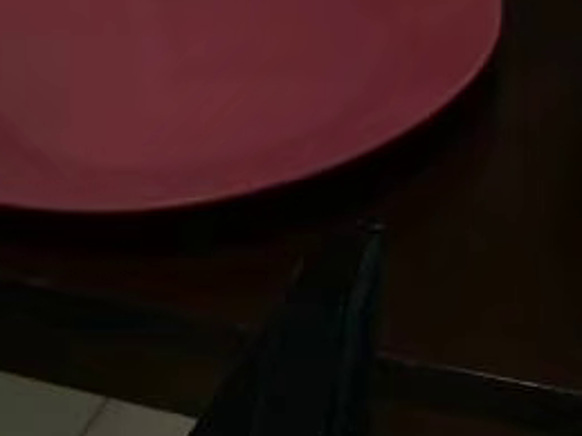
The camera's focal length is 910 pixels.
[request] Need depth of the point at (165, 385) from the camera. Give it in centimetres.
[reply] 26.5 centimetres.
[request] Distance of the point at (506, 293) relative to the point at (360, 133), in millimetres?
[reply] 66 millimetres.
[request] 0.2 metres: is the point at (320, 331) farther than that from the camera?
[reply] No.
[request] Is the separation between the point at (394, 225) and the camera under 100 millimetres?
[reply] No.
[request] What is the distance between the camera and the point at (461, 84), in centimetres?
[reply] 26.9 centimetres.
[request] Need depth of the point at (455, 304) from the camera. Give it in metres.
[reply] 0.231 metres.
